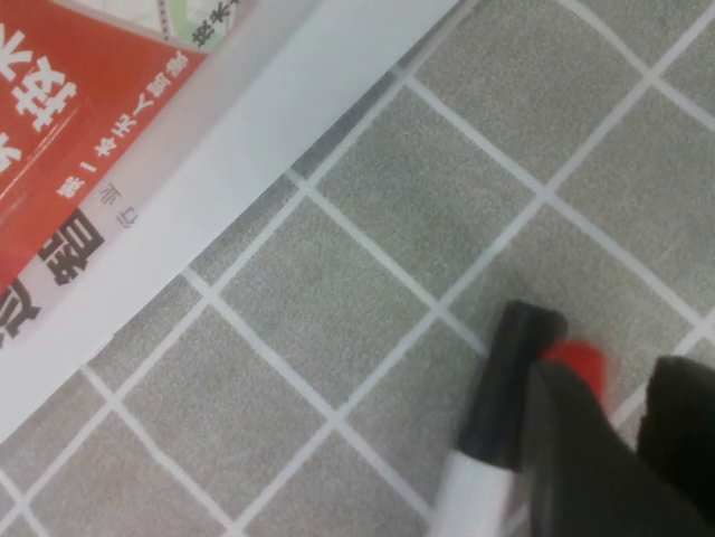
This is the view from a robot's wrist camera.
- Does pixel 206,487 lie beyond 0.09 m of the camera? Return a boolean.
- true
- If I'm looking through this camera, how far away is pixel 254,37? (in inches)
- The depth is 7.3 in.
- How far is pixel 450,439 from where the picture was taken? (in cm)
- Pixel 450,439 sits about 16.9 cm away.
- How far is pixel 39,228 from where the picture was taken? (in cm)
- It's 18.8 cm away.
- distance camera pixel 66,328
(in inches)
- The camera is 7.5 in from pixel 66,328.
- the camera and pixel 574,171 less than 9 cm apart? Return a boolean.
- false
